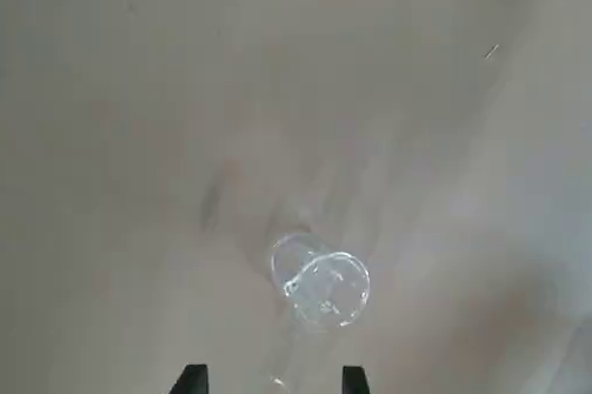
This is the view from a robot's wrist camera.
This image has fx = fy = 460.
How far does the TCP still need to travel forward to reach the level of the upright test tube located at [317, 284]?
169 millimetres ahead.
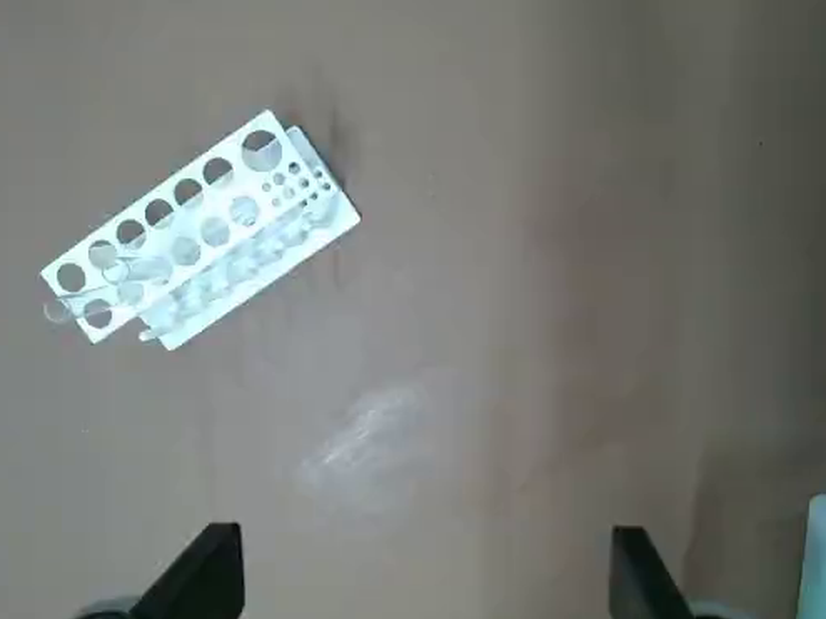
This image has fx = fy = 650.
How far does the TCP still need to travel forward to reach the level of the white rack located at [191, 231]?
345 millimetres ahead.
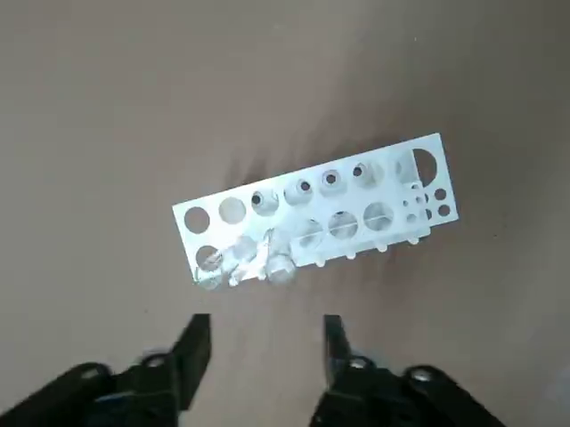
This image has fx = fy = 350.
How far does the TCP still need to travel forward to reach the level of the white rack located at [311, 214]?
127 millimetres ahead.
